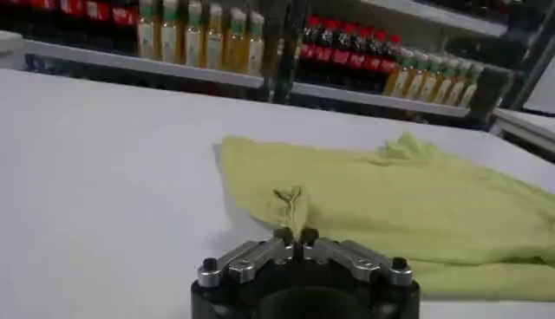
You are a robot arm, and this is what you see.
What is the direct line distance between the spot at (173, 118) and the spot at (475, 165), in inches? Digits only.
20.7

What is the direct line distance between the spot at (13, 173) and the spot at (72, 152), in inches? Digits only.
2.2

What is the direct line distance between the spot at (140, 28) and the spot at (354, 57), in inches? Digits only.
30.1

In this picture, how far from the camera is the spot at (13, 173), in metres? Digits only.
0.257

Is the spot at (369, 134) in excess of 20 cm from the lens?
Yes.

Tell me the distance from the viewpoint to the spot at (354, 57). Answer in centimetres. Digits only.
110.6

